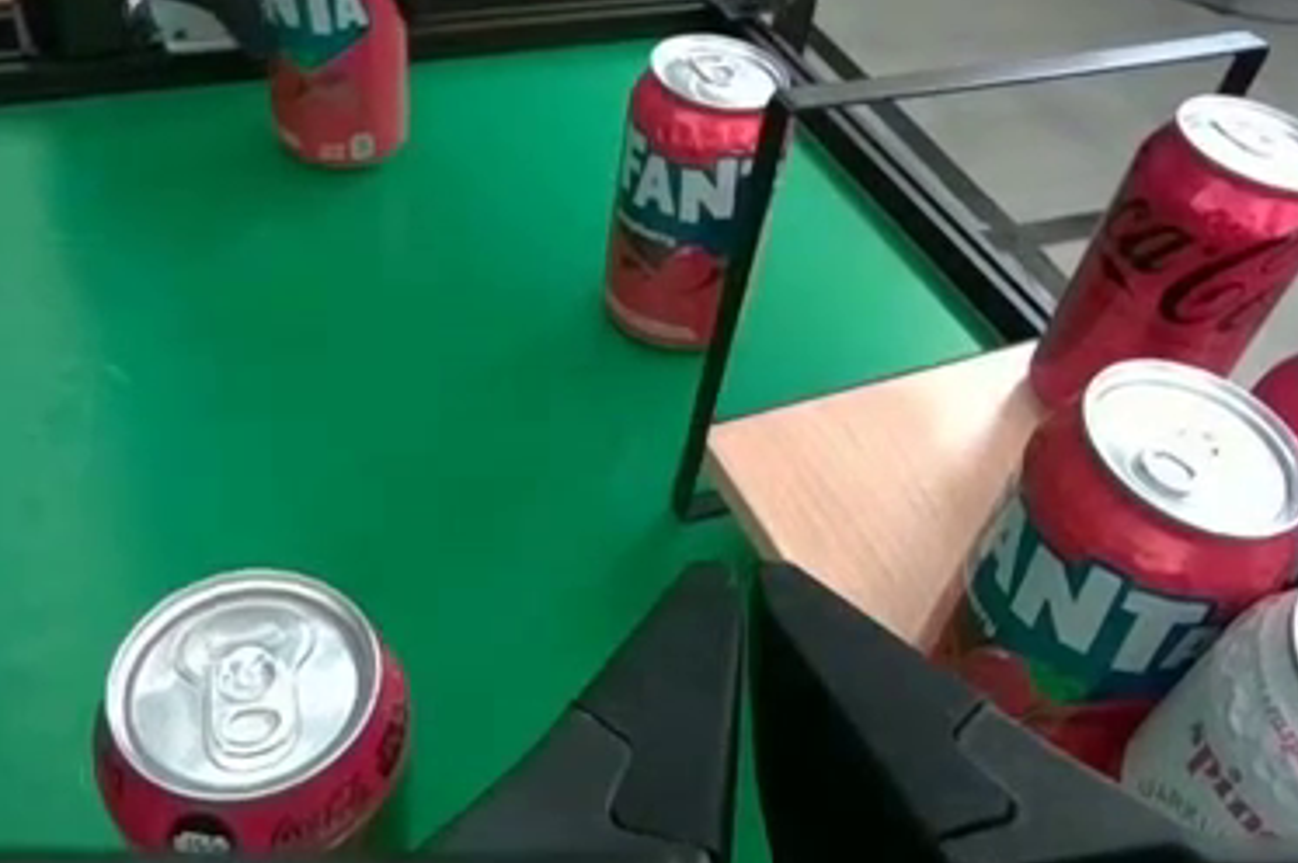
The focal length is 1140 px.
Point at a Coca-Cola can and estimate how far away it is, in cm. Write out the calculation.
Pixel: (1184, 248)
Edges: (1096, 227), (1267, 313)
Span in pixels = √((1267 - 1096)² + (313 - 227)²) = 191 px
Physical span ≈ 6.2 cm
Depth = focal length · physical span / span in pixels = 1140 · 6.2 / 191 = 37.0 cm
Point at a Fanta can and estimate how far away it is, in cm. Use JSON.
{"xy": [1132, 561], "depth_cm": 24.8}
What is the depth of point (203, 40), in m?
0.59
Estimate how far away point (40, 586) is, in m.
0.37
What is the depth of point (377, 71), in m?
0.52
